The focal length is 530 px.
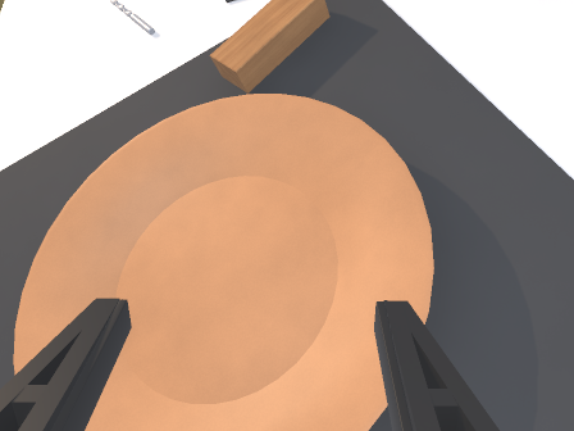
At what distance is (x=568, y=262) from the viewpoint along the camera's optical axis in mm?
221

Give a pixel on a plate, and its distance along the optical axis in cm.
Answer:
(233, 295), 26.0 cm

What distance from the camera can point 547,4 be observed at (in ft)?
0.964

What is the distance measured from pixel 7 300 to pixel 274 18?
23.0cm

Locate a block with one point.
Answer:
(270, 36)

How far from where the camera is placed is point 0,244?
13.14 inches

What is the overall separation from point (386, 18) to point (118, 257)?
0.705 ft

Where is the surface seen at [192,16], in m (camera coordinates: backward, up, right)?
(-0.393, 0.150, -0.071)

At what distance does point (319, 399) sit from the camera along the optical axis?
0.215 m

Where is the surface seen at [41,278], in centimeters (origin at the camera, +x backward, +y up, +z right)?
(-28.4, -3.3, -12.9)

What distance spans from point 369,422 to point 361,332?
0.123 feet

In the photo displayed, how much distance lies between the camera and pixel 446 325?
0.739 feet

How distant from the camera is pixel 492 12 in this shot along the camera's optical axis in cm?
30.4

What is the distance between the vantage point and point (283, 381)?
0.757 ft

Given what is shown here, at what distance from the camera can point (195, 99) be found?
344 millimetres
